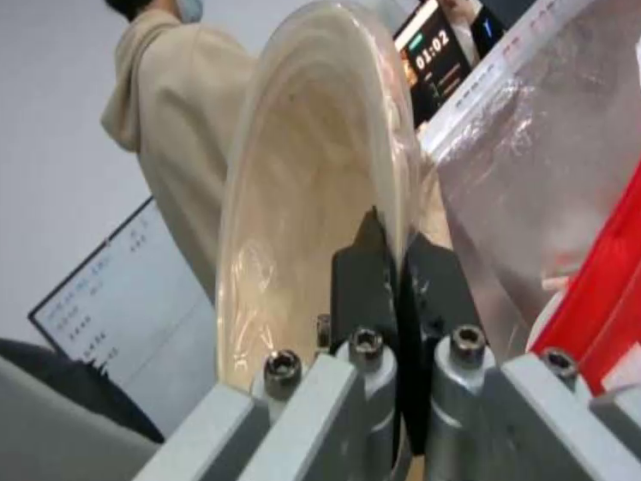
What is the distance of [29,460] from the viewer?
51.05 inches

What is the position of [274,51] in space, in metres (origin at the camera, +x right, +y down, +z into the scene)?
(-0.020, -0.063, 0.187)

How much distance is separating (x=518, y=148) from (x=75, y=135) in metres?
2.848

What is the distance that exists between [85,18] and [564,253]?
3.301 m

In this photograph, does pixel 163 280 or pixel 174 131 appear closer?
pixel 174 131

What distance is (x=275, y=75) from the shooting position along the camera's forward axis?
0.627ft

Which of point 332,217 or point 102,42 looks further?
point 102,42

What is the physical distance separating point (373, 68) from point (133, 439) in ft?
4.790

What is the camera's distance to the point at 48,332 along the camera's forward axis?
2.220 meters

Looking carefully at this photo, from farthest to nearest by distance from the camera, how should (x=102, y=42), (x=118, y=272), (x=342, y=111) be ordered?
(x=102, y=42) > (x=118, y=272) > (x=342, y=111)

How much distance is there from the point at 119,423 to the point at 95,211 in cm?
157.7

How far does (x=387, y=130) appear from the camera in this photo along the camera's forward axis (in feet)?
0.434

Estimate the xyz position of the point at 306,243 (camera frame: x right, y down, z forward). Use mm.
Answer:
(-6, 1, 206)

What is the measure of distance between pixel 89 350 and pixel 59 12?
175.6 cm

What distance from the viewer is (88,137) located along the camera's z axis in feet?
8.946

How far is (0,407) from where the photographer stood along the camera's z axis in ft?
3.908

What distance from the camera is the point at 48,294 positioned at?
94.61 inches

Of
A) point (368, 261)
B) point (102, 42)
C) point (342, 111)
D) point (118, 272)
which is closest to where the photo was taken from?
point (368, 261)

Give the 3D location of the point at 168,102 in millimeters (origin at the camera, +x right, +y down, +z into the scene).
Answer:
(-332, -228, 941)

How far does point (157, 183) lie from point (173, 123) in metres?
0.148

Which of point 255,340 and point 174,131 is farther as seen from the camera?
point 174,131

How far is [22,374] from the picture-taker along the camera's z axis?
3.854 feet

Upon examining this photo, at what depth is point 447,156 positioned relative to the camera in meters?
0.516
